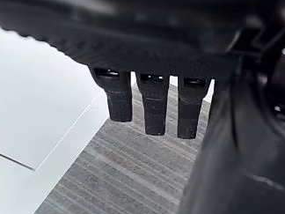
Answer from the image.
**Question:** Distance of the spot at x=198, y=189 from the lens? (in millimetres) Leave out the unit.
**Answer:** 64

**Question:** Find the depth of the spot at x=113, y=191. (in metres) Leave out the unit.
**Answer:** 0.689

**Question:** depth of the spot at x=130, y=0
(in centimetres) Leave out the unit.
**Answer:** 5.4

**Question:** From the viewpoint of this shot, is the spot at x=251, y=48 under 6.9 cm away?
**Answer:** Yes

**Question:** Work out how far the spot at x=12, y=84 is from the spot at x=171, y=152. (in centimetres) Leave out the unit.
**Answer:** 37.0

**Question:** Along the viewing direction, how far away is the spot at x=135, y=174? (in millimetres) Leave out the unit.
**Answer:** 694

